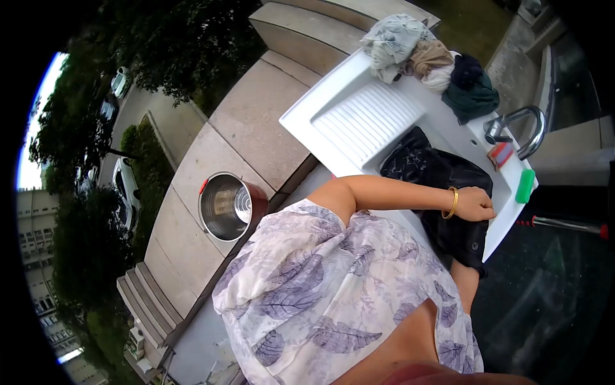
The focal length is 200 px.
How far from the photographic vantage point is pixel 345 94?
50.5 centimetres

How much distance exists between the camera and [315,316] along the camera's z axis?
5.70 inches

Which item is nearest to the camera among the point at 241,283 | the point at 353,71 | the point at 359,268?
the point at 241,283

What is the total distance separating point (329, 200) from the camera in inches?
11.82

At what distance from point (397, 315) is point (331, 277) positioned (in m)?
0.075

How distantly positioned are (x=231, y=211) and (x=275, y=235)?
1.108m

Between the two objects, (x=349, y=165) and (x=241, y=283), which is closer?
(x=241, y=283)

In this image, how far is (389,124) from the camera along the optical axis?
20.24 inches

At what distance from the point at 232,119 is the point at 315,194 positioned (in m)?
1.202

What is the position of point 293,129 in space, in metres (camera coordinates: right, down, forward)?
(-0.073, -0.204, 0.500)

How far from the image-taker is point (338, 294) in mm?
154

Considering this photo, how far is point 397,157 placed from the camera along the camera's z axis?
57.2cm

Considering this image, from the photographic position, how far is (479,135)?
40.3cm

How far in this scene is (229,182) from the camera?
1.238 meters

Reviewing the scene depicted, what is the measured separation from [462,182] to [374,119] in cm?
29.7

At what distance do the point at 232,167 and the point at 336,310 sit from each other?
1.226 m

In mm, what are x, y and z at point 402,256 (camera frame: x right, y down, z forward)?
(106, 65, 236)

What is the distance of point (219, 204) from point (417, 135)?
48.63 inches

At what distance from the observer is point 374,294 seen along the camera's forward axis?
0.558 feet

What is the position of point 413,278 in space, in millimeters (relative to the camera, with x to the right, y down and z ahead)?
(108, 84, 201)

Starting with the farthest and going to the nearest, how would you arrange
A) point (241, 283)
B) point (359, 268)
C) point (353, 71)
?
point (353, 71), point (359, 268), point (241, 283)
